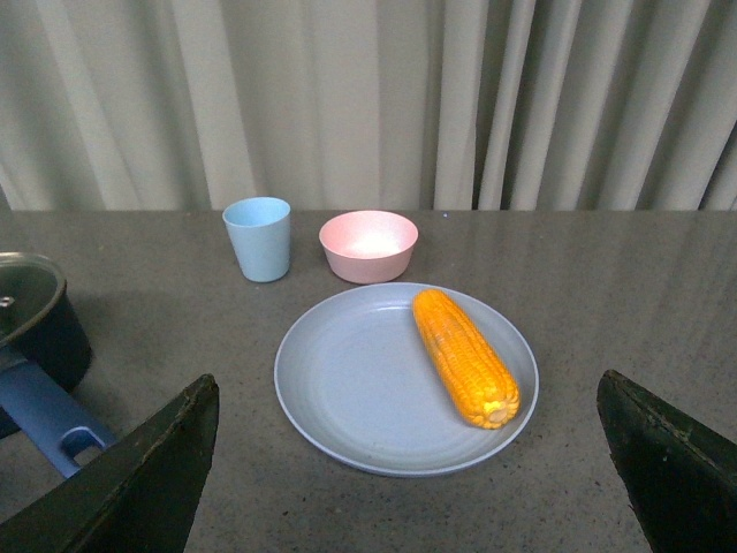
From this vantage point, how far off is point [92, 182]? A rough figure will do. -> 0.73 m
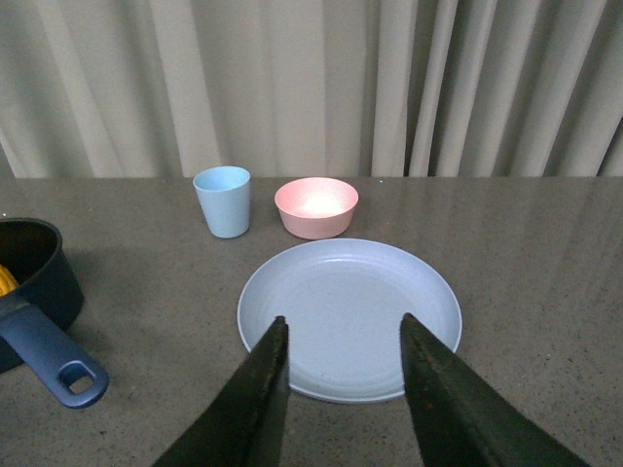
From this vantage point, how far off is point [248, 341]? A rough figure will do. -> 0.36 m
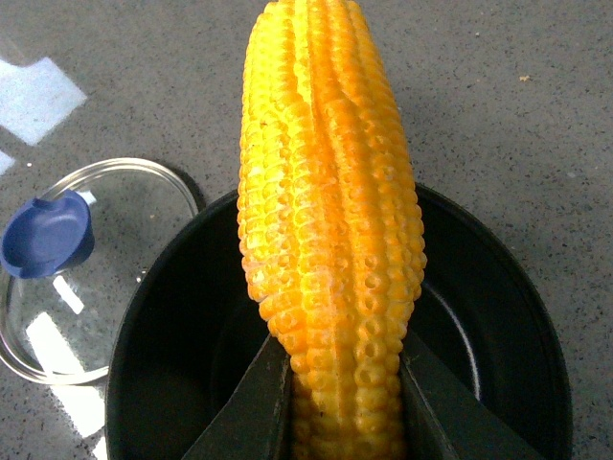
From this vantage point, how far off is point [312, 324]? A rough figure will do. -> 0.08 m
